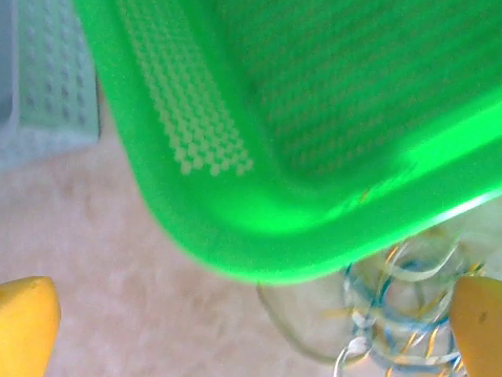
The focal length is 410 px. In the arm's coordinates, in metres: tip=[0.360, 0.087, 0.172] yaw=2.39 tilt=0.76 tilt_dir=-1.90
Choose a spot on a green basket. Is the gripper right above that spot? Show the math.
Green basket: at (335, 66)
Spot straight below the gripper: (316, 275)
Error right in the image ~ -0.003 m
Error up in the image ~ 0.118 m
Image right, in the arm's axes = (cos(yaw), sin(yaw)) = (cos(2.39), sin(2.39)) = (-0.731, 0.683)
Image up, in the arm's axes = (-sin(yaw), cos(yaw)) = (-0.683, -0.731)
Move = error right * image right + error up * image up = -0.003 * (-0.731, 0.683) + 0.118 * (-0.683, -0.731) = (-0.078, -0.088) m
Goal = tip + move = (0.360, 0.087) + (-0.078, -0.088) = (0.282, -0.001) m
Length of the move = sqrt((-0.078)**2 + (-0.088)**2) = 0.118 m
Lined up (within 0.02 m)? 0.118 >= 0.02, so no
